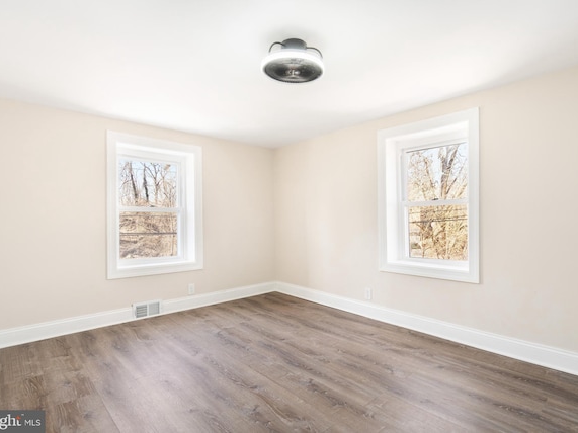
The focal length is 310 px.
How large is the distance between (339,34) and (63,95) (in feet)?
8.78

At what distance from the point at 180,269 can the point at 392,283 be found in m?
2.73

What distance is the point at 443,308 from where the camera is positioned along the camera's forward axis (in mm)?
3102

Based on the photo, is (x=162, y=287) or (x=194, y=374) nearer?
(x=194, y=374)

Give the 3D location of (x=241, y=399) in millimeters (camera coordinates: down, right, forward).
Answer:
(1252, -323, 2113)

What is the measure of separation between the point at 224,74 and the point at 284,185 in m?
2.58

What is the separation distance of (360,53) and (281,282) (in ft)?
12.2

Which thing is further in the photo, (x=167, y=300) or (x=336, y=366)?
(x=167, y=300)

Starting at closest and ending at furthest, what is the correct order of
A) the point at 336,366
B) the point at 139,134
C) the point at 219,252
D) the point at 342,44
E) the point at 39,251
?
the point at 342,44 → the point at 336,366 → the point at 39,251 → the point at 139,134 → the point at 219,252

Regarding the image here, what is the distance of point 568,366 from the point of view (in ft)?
7.68

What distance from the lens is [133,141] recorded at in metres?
3.82

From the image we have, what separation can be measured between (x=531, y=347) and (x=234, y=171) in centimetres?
406

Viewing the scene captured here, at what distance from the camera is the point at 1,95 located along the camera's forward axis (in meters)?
3.01

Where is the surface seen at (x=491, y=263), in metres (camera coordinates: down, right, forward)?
(0.44, 1.88, 2.79)

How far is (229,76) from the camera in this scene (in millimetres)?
2616

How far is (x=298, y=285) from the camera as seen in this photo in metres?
4.79

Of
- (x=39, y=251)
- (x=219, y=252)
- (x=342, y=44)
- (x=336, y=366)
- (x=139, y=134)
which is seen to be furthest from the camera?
(x=219, y=252)

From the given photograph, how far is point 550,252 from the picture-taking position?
2460 millimetres

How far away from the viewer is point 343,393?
2.15 m

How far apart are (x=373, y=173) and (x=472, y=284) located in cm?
164

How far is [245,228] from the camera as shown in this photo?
192 inches

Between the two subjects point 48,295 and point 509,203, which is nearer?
point 509,203

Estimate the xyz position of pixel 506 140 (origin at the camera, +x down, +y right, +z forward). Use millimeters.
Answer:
(-687, 1961, 2699)
